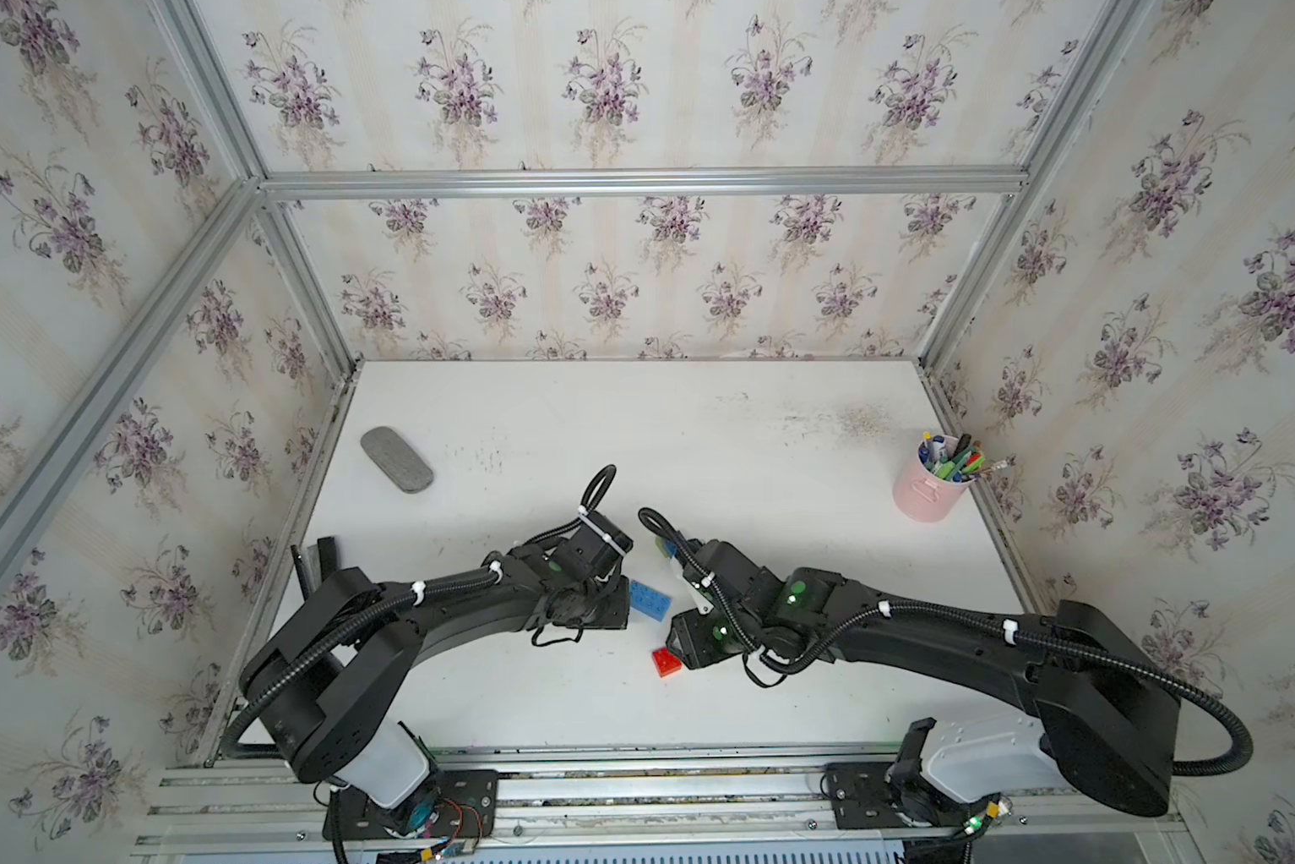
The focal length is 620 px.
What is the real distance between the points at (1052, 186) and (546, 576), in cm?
95.5
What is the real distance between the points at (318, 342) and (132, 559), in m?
0.523
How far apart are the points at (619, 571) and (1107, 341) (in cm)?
74.5
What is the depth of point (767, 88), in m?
0.899
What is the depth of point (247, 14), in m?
0.795
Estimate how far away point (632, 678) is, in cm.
83.9
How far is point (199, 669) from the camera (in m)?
0.830
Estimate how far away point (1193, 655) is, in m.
0.730
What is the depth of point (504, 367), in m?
1.236
